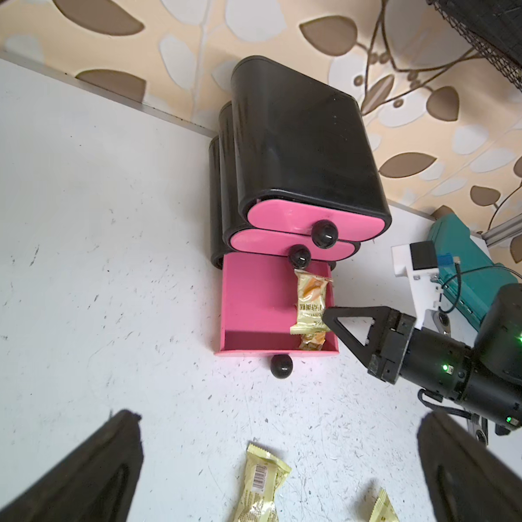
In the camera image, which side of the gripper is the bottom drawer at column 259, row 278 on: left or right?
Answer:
Left
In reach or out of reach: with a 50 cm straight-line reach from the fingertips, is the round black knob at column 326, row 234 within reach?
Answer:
Yes
